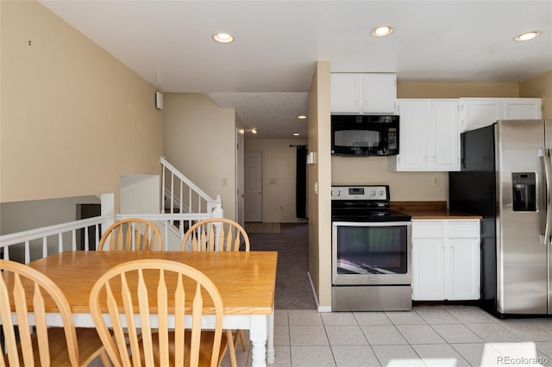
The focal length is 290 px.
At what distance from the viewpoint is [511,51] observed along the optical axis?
247cm

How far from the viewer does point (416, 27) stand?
208 cm

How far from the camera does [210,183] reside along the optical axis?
4.71m

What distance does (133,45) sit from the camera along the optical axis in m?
2.35

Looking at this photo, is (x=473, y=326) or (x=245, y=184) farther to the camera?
(x=245, y=184)

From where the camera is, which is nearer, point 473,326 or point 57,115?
point 57,115

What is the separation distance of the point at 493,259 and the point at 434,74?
1.90 meters

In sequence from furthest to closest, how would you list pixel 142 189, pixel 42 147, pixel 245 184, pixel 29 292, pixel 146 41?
1. pixel 245 184
2. pixel 142 189
3. pixel 146 41
4. pixel 42 147
5. pixel 29 292

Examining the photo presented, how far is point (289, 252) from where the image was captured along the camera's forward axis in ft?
16.1

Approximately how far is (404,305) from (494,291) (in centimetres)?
78

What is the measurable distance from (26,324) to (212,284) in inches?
30.4

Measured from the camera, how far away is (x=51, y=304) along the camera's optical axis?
1.22 m

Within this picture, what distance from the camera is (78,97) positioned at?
2201mm

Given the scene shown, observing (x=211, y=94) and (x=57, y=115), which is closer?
(x=57, y=115)

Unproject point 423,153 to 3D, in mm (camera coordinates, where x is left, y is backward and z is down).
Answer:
(-1554, -3037, -313)

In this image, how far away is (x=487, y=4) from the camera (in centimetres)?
181

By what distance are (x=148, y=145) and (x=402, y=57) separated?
2.81 meters

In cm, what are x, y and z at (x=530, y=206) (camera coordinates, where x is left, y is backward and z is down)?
(-216, -246, 19)

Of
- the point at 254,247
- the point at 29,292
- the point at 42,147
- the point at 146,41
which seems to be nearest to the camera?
the point at 29,292

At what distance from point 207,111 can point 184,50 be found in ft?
7.45

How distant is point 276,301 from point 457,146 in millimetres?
2473

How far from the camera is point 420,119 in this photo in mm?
3014

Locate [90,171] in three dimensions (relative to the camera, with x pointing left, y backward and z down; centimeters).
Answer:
(151, -236, -10)
